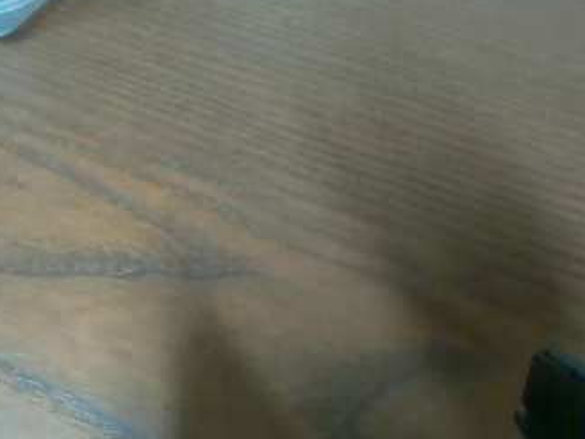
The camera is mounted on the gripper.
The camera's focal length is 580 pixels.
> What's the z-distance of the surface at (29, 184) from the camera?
about 7.9in
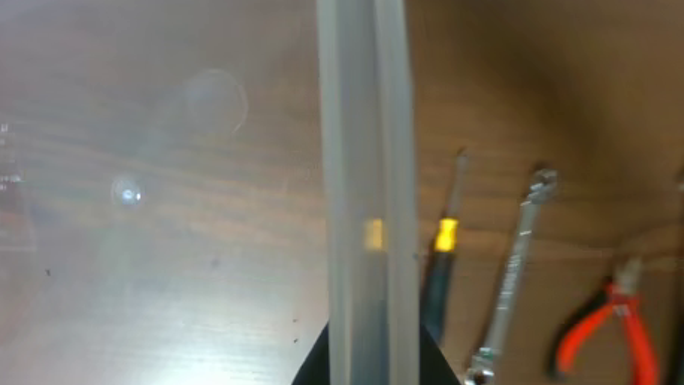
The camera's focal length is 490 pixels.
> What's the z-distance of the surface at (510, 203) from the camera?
about 14.2in
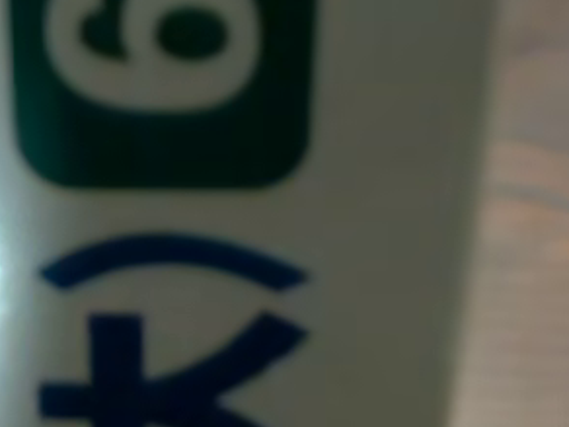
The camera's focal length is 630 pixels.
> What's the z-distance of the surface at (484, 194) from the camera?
about 6.9in
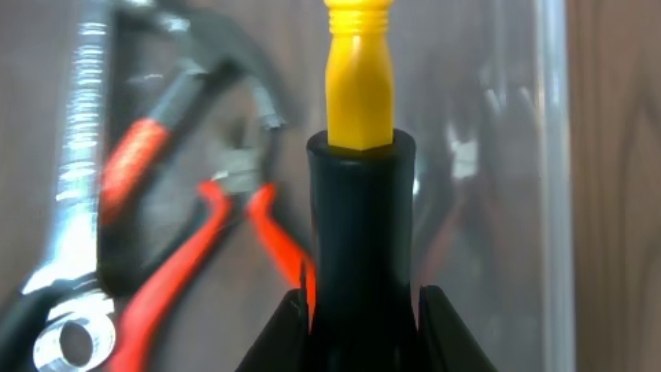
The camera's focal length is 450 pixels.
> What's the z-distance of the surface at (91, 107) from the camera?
about 6.1in
